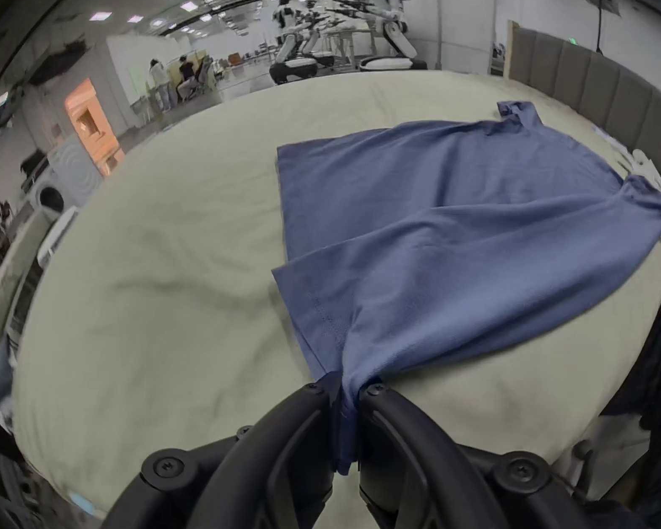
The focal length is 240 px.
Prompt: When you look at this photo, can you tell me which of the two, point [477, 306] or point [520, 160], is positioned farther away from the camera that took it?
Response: point [520, 160]

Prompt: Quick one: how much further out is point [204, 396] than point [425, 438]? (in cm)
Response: 7.2 cm

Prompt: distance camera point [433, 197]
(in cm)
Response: 20.1 cm

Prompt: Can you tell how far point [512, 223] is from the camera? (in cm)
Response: 16.8 cm

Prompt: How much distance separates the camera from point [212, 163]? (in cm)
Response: 35.6 cm

